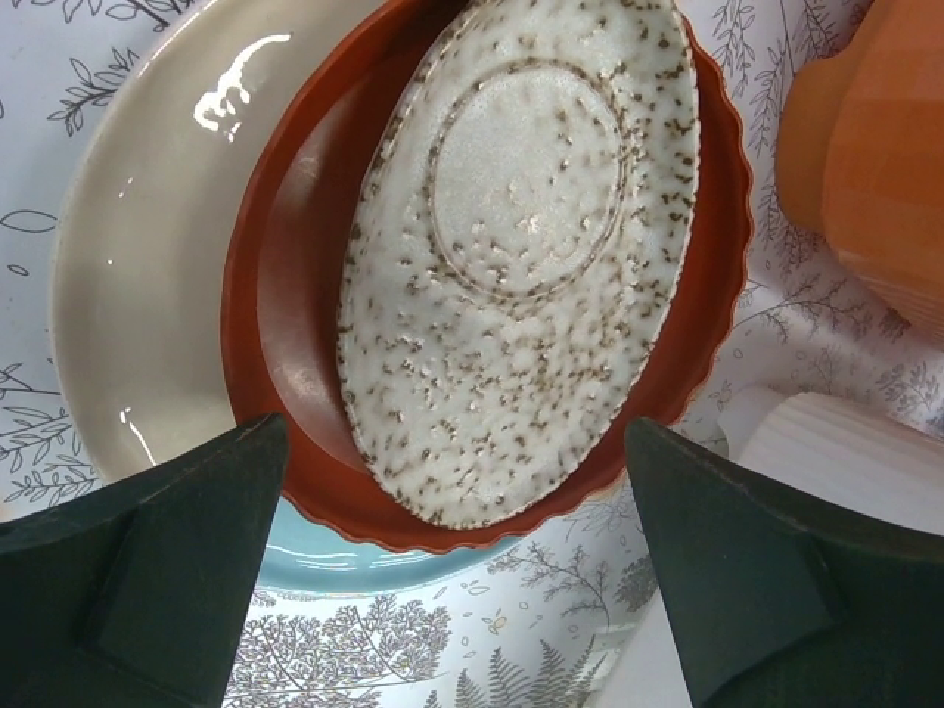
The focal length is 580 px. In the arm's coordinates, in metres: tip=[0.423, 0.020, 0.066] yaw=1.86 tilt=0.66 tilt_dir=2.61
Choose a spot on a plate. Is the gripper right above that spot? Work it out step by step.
Plate: pixel (149, 217)
Going straight down, the gripper lands at: (406, 381)
Error right in the picture ≈ -0.058 m
Error up in the picture ≈ 0.054 m
Picture right, in the arm's axes = (cos(yaw), sin(yaw)) = (cos(1.86), sin(1.86)) = (-0.285, 0.958)
Picture up, in the arm's axes = (-sin(yaw), cos(yaw)) = (-0.958, -0.285)
Move = error right * picture right + error up * picture up = -0.058 * (-0.285, 0.958) + 0.054 * (-0.958, -0.285) = (-0.035, -0.071) m
Target = tip + move = (0.423, 0.020) + (-0.035, -0.071) = (0.388, -0.051) m
Length of the move = sqrt((-0.035)^2 + (-0.071)^2) = 0.079 m
Lined up (within 0.02 m)? 0.079 >= 0.02, so no
